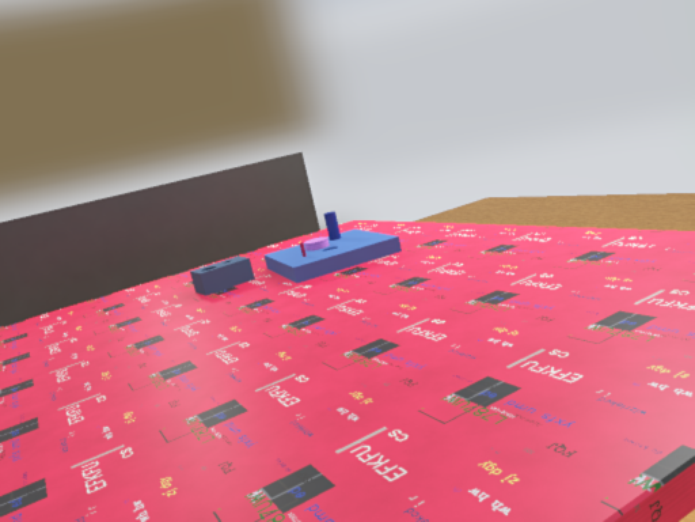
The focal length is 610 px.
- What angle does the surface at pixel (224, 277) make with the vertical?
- roughly 0°
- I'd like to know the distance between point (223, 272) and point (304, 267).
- roughly 158 mm
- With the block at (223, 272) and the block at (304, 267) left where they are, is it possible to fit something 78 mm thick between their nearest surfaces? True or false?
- false
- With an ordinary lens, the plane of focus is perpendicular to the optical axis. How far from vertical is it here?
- roughly 12°
